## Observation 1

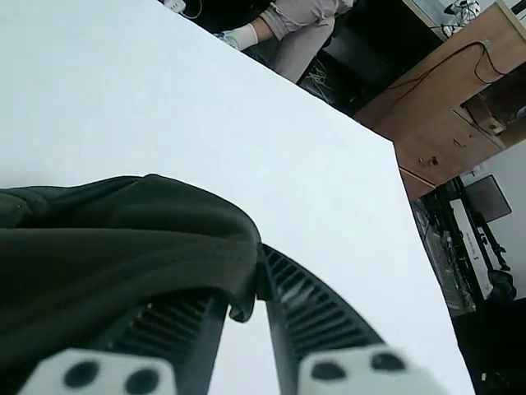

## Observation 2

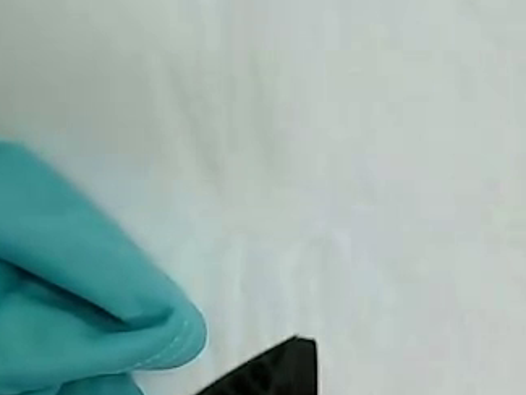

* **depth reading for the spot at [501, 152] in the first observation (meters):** 2.0
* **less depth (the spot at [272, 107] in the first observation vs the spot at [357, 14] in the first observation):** spot at [272, 107] in the first observation
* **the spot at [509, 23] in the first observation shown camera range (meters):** 1.5
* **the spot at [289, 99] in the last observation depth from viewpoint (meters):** 0.2
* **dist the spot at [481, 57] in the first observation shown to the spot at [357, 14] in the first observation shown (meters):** 0.7
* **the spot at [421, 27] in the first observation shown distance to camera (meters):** 1.9
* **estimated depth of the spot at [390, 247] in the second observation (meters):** 0.2
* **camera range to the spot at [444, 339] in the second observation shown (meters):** 0.2
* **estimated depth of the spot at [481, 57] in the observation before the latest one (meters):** 1.6
